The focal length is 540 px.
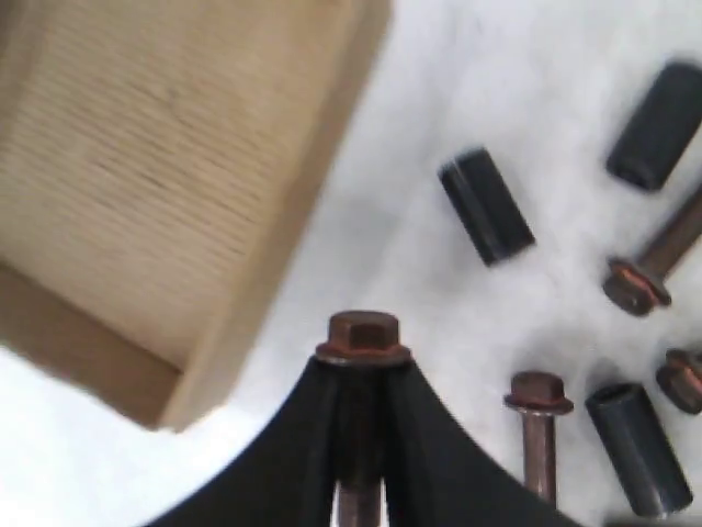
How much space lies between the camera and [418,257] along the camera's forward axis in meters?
0.188

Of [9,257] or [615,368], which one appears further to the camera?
[9,257]

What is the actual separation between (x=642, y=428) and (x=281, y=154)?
0.144 metres

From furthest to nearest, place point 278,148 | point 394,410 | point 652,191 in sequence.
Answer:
point 278,148, point 652,191, point 394,410

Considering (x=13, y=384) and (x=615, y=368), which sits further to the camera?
(x=13, y=384)

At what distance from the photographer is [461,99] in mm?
183

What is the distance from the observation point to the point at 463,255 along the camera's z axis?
0.608 ft

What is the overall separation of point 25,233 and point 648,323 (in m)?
0.231

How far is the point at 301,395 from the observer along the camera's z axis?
0.094m

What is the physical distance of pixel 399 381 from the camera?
0.101 meters

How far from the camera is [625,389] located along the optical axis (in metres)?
0.165

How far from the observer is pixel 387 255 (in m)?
0.191

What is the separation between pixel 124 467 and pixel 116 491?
0.033 feet

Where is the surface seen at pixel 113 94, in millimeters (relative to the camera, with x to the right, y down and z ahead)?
(-91, -55, 207)

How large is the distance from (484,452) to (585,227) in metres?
0.119

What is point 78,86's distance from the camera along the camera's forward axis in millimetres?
210

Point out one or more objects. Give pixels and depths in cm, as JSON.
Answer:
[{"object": "cardboard box", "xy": [166, 165], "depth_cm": 20.5}]

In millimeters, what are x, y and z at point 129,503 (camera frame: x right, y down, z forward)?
(-86, 102, 211)
